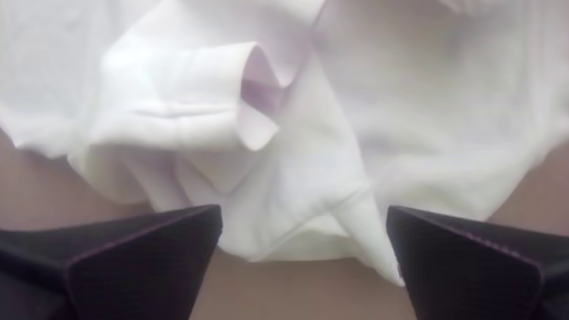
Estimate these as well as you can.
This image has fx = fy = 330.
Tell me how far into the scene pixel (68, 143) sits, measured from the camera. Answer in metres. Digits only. 0.237
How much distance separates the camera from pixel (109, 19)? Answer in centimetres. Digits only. 20.5
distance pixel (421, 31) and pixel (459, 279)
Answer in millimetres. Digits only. 125
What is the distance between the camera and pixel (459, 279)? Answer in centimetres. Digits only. 6.9
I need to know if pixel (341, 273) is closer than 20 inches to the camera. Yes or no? yes
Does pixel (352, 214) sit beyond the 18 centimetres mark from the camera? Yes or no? no
